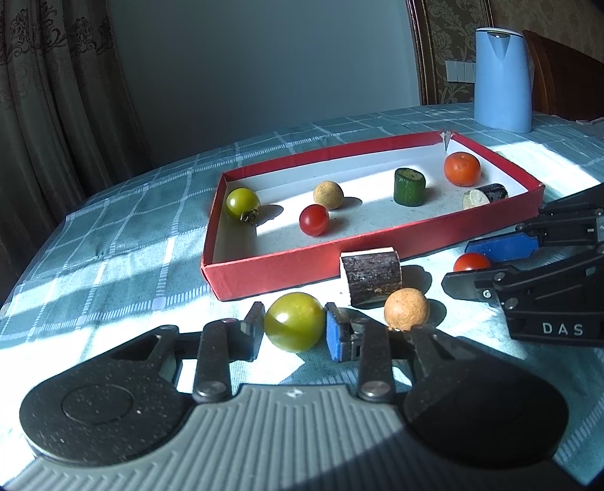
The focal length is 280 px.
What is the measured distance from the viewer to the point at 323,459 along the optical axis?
0.130ft

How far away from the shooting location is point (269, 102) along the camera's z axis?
3.542 ft

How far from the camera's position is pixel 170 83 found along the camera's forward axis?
1.01 m

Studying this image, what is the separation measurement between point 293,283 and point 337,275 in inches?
1.23

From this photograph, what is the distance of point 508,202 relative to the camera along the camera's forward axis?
0.18 meters

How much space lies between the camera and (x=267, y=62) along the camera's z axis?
3.206 ft

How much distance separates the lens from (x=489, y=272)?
0.415ft

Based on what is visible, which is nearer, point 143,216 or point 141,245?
point 141,245

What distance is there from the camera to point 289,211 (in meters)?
0.29

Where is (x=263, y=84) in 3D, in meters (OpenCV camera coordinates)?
(-0.129, -0.639, 1.033)

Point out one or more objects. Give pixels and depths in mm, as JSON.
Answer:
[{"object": "yellow-green tomato", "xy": [295, 321], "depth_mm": 134}, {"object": "checked tablecloth", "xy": [125, 264], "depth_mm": 268}]

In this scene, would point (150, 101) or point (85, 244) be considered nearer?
point (85, 244)

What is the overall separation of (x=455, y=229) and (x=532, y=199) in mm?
100

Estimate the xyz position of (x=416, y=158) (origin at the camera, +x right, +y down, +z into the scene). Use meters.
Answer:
(0.169, -0.112, 0.352)

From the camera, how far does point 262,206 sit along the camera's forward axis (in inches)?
12.29

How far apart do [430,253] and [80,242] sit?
46.2 cm

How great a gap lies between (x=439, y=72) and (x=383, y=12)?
0.34m
